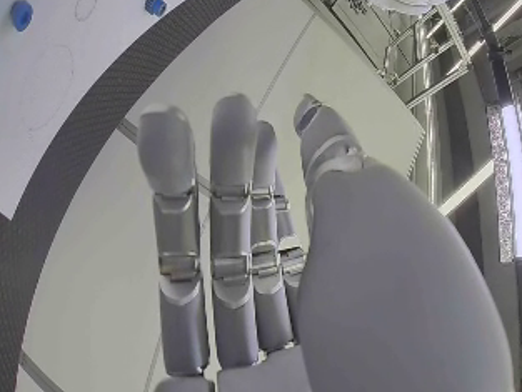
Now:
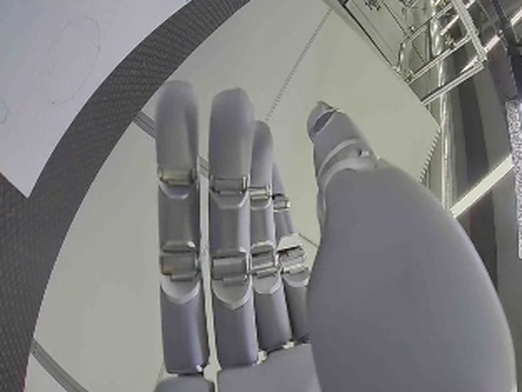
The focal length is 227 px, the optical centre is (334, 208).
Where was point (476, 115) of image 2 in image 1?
[461, 118]
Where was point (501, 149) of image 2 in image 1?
[485, 152]
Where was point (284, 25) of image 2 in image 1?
[267, 31]
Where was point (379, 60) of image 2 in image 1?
[363, 65]
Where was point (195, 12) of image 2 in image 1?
[171, 25]
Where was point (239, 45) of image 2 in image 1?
[222, 51]
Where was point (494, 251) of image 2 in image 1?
[480, 252]
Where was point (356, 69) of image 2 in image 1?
[339, 74]
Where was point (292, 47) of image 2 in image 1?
[275, 53]
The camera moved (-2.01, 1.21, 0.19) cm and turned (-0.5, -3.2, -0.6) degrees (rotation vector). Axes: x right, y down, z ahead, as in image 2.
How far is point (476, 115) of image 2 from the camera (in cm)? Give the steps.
In image 1: (461, 118)
Lens distortion: too large to triangulate
Estimated depth ≈ 268.1 cm
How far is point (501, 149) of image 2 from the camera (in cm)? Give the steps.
In image 1: (485, 152)
Lens distortion: too large to triangulate
Estimated depth ≈ 219.7 cm
